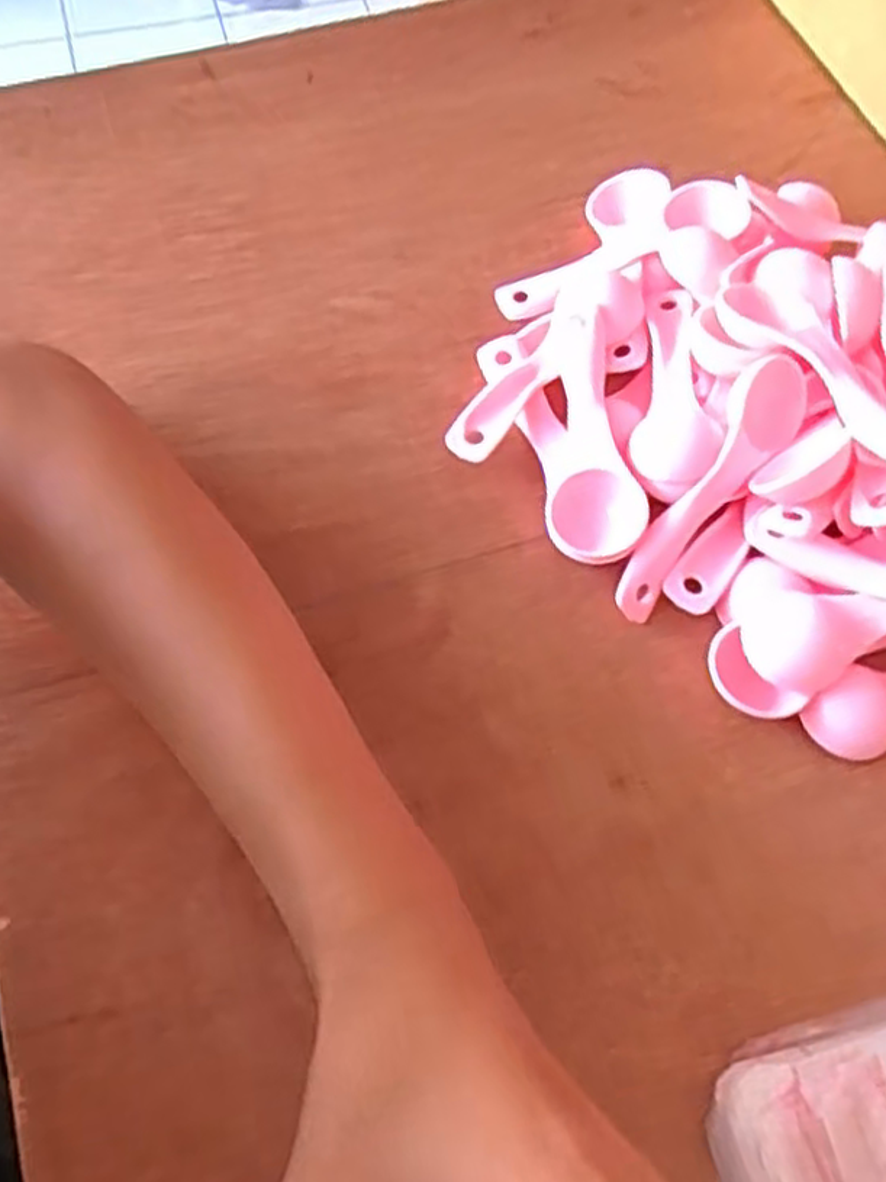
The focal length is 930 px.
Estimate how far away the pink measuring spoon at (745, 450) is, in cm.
35.9
